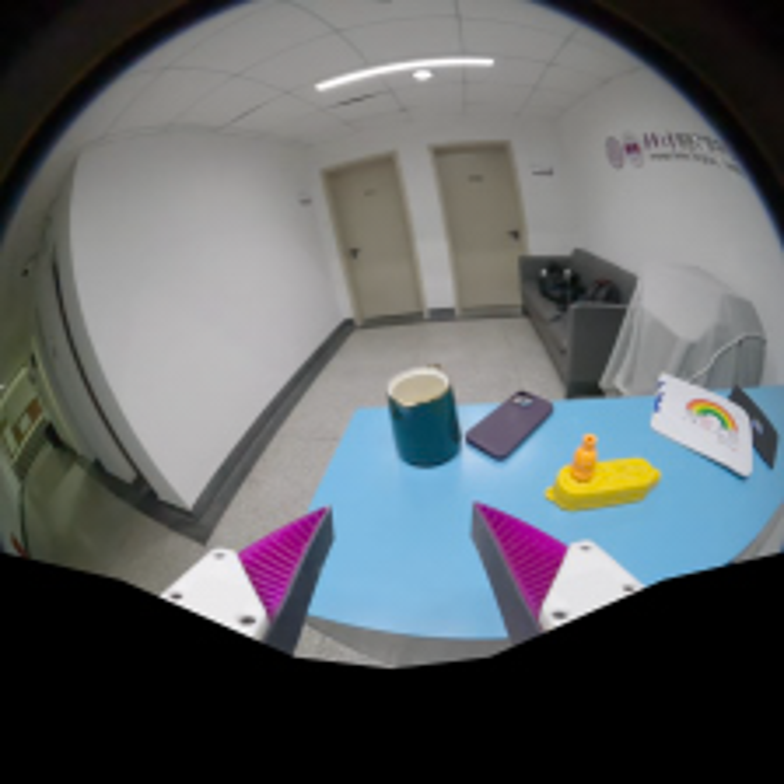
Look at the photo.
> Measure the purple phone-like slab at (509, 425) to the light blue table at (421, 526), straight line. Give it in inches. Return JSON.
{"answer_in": 8.7}
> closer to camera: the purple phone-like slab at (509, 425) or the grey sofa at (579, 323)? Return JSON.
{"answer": "purple phone-like slab"}
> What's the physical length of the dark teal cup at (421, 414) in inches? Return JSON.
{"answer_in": 5.9}
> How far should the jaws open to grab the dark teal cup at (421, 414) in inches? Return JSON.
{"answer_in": 3.4}
